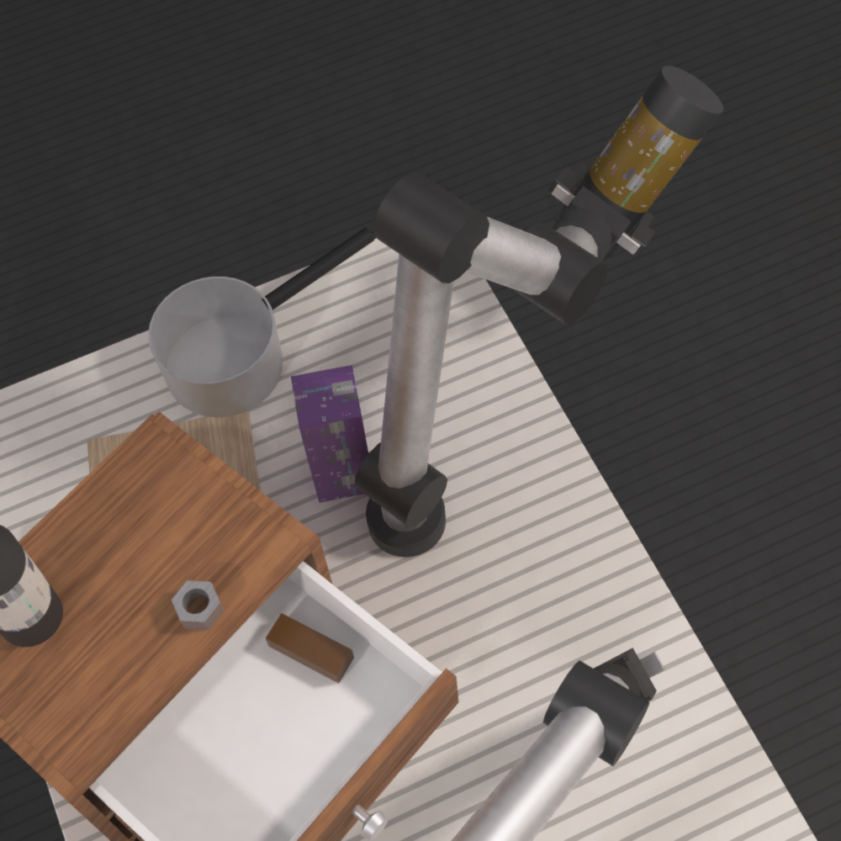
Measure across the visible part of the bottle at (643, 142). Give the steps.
Actual size ≈ 8.6 cm
Edge pixels: (620, 125), (678, 168)
Apparent size = √((678 - 620)² + (168 - 125)²) = 72 px
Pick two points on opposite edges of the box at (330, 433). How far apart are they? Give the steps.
Actual size ≈ 7.4 cm
Edge pixels: (303, 439), (363, 428)
Apparent size = √((363 - 303)² + (439 - 428)²) = 61 px
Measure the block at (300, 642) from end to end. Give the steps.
Actual size ≈ 8.3 cm
Edge pixels: (272, 627), (347, 667)
Apparent size = √((347 - 272)² + (667 - 627)²) = 85 px
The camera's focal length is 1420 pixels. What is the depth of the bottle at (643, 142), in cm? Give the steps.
Depth = focal length · actual size / apparent size = 1420 · 8.6 / 72 = 169.6 cm
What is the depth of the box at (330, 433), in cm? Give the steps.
Depth = focal length · actual size / apparent size = 1420 · 7.4 / 61 = 172.3 cm
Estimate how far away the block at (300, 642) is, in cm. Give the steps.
Depth = focal length · actual size / apparent size = 1420 · 8.3 / 85 = 138.7 cm
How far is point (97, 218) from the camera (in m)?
3.187
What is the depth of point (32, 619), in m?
1.238
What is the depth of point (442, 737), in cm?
170.4
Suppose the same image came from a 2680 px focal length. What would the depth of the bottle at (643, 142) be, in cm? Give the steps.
Depth = focal length · actual size / apparent size = 2680 · 8.6 / 72 = 320.1 cm
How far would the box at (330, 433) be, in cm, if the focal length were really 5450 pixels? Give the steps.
Depth = focal length · actual size / apparent size = 5450 · 7.4 / 61 = 661.1 cm
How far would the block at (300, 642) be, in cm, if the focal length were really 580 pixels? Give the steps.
Depth = focal length · actual size / apparent size = 580 · 8.3 / 85 = 56.6 cm
